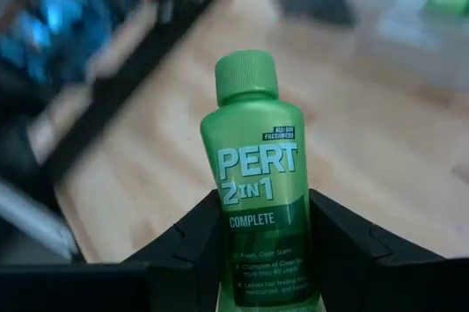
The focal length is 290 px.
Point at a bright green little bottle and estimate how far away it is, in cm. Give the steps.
Pixel: (259, 202)
Endpoints: (217, 188), (307, 181)
Apparent size = √((307 − 217)² + (188 − 181)²) = 90 px
Real size ≈ 2.9 cm
Depth = focal length × real size / apparent size = 290 × 2.9 / 90 = 9.3 cm
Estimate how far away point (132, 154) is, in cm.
39.8
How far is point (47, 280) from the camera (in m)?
0.035
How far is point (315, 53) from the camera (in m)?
0.335
